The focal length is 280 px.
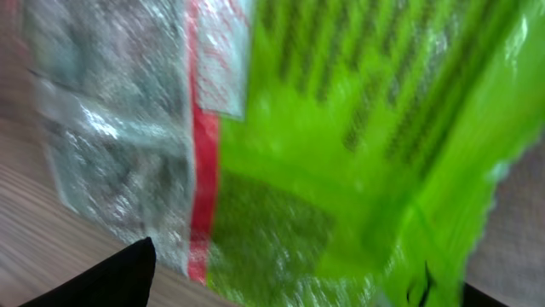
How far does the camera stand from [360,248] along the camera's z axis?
9.7cm

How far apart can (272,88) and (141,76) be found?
0.059 m

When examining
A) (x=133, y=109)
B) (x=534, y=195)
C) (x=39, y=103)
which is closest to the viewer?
(x=534, y=195)

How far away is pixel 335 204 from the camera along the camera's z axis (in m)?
0.096

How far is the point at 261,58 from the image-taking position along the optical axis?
0.089m

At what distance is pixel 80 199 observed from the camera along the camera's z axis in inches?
6.52

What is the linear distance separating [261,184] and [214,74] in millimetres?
44

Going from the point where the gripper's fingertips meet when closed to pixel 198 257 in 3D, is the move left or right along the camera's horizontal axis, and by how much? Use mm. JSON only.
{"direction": "left", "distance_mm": 35}

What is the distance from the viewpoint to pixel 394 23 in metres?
0.071

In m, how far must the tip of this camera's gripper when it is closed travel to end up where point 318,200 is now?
0.025

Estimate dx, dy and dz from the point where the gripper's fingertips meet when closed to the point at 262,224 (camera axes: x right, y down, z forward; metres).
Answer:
(-0.003, -0.006, 0.017)

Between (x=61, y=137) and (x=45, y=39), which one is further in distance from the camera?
(x=61, y=137)

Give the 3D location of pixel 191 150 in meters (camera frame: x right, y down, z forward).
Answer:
(-0.033, -0.001, 0.114)

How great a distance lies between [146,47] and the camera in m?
0.107

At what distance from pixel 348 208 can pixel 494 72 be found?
0.180 ft

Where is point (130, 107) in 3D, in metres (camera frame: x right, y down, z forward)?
(-0.061, -0.020, 0.121)

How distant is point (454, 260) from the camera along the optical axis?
0.285 feet

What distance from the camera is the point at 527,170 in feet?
0.235

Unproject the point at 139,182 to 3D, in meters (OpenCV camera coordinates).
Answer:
(-0.065, 0.015, 0.136)

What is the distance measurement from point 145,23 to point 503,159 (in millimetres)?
125

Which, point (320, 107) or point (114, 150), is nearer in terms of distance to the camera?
point (320, 107)

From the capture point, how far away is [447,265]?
8.8cm

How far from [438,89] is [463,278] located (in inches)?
2.43

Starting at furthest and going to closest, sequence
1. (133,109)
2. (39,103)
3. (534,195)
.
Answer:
(39,103), (133,109), (534,195)

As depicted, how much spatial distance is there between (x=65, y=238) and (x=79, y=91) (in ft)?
0.387

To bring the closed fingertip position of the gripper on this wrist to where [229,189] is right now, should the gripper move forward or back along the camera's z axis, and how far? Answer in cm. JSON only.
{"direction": "forward", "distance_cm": 1.8}
